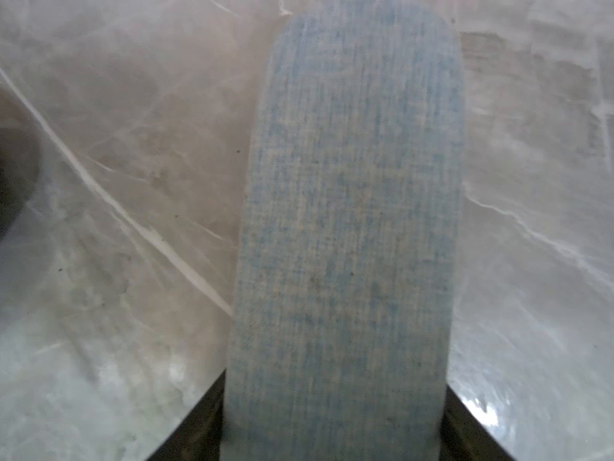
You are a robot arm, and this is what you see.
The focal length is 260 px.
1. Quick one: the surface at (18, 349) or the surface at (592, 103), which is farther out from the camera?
Farther: the surface at (18, 349)
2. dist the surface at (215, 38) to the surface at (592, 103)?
Around 0.159 m.
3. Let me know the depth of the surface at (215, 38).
0.118 m or so.
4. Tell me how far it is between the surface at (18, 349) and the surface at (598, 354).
That's roughly 0.245 m.
